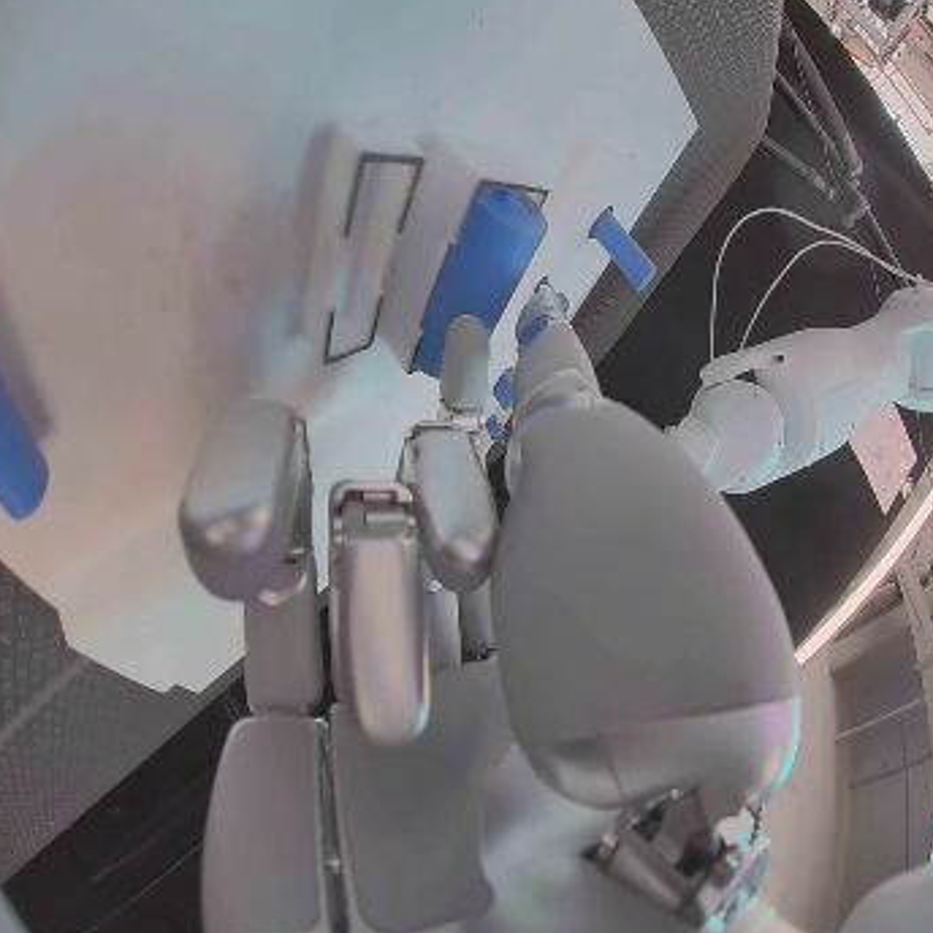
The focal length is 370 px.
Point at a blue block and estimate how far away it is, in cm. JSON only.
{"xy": [478, 267], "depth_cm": 10.9}
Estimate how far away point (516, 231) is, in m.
0.104
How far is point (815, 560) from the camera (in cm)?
89.5
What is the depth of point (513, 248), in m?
0.107
